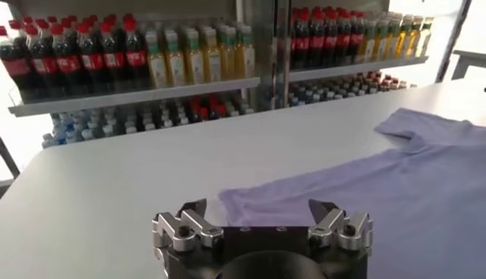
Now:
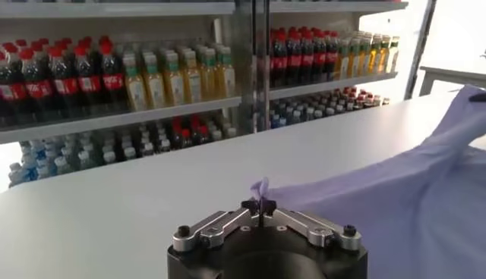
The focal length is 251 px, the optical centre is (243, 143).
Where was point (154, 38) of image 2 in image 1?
[176, 16]
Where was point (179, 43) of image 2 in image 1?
[201, 22]
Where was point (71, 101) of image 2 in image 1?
[96, 77]
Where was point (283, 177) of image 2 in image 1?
[294, 152]
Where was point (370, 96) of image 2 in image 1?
[395, 82]
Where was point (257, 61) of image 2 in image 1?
[278, 42]
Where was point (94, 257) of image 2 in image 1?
[114, 210]
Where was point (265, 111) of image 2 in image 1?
[284, 93]
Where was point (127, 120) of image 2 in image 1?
[148, 97]
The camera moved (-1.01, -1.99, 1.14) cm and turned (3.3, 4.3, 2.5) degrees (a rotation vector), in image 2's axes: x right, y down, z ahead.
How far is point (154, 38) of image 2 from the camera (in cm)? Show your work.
In image 1: (176, 16)
Lens distortion: small
With the camera's turn undone = (176, 16) rotated by (-3.3, -4.3, -2.5) degrees = (152, 34)
Shift in y = 34 - 38 = -4 px, too small to triangulate
Estimated depth: about 117.2 cm
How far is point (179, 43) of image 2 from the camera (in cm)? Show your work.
In image 1: (201, 22)
Lens distortion: small
With the camera's turn undone = (201, 22) rotated by (-3.3, -4.3, -2.5) degrees = (178, 40)
Shift in y = 40 - 43 = -3 px, too small to triangulate
Estimated depth: about 110.1 cm
